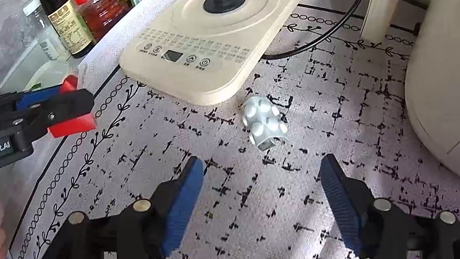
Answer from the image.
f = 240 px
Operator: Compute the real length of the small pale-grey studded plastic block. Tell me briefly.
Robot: Roughly 4.5 cm at its longest.
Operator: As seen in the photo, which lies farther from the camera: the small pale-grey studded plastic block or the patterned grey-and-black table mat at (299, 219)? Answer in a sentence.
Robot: The small pale-grey studded plastic block sits farther back.
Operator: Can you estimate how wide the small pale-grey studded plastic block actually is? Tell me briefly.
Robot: About 3.1 cm, judging by the image.
